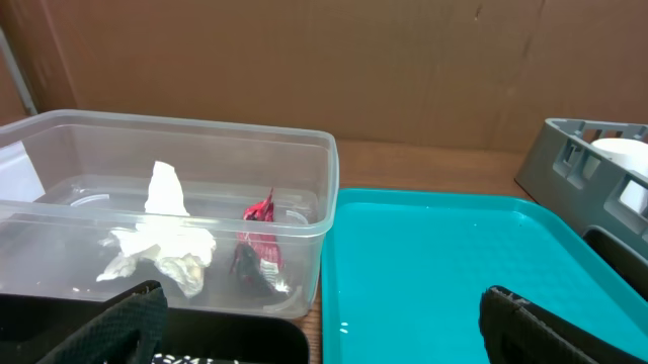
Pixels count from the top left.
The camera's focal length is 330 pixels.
- the tissue at (178,247) ahead of fingertips along the tool axis: 0.118 m
- finger-to-teal tray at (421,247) gap: 0.292 m
- the tissue at (178,247) lateral offset from the fingertips: left by 0.104 m
